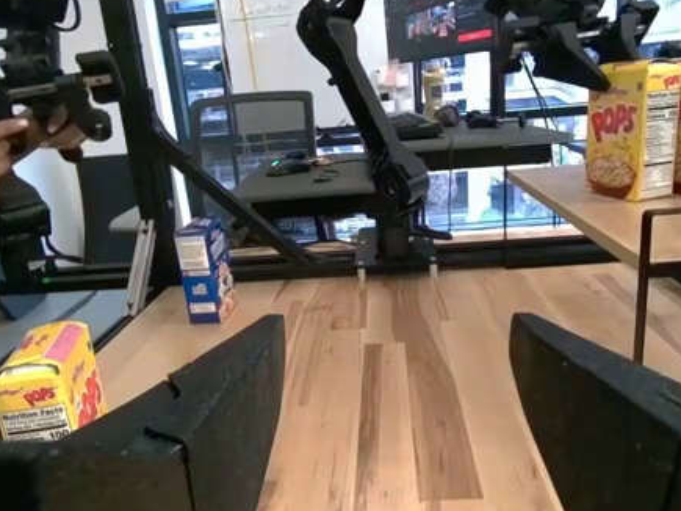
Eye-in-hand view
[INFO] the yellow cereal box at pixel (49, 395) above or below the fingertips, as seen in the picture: below
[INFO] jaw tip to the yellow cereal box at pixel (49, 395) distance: 11.4 in
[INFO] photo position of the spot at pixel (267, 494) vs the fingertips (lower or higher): lower
